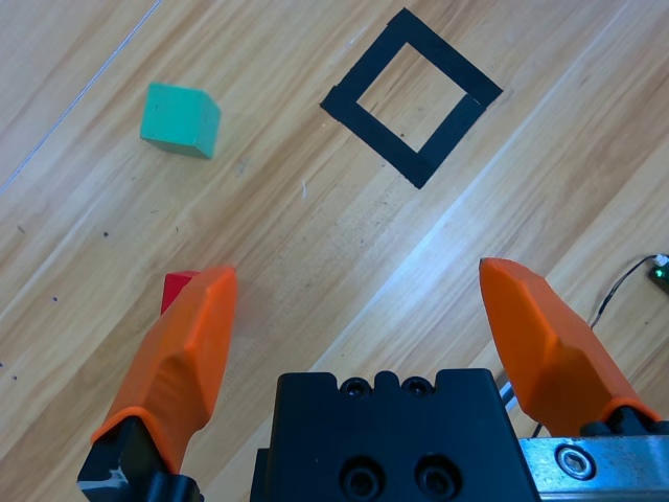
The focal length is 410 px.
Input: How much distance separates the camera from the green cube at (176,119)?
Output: Roughly 28.6 centimetres.
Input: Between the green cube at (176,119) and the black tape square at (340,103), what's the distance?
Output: The distance is about 12.4 centimetres.
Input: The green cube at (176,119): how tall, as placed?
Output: It's 4.1 centimetres tall.
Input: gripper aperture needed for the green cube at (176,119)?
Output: It measures about 5.2 centimetres.
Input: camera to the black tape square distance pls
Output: 32.4 centimetres from the camera.
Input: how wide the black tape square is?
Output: It's about 10.1 centimetres across.
